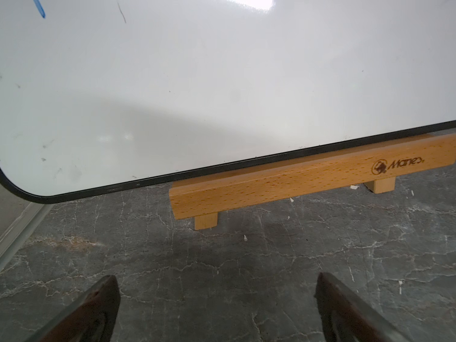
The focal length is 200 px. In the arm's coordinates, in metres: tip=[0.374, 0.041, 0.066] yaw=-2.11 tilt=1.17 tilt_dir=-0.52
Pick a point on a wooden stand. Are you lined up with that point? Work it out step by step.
Wooden stand: at (371, 164)
Spot straight below the gripper: (221, 309)
Error right in the picture ≈ 0.100 m
Error up in the picture ≈ 0.066 m
Picture right, in the arm's axes = (cos(yaw), sin(yaw)) = (cos(-2.11), sin(-2.11)) = (-0.513, -0.858)
Picture up, in the arm's axes = (-sin(yaw), cos(yaw)) = (0.858, -0.513)
Move = error right × picture right + error up × picture up = 0.100 × (-0.513, -0.858) + 0.066 × (0.858, -0.513) = (0.005, -0.120) m
Target = tip + move = (0.374, 0.041) + (0.005, -0.120) = (0.379, -0.079) m
Distance to move = √(0.005² + (-0.120)²) = 0.120 m
Lined up (within 0.02 m)? 0.120 ≥ 0.02, so no
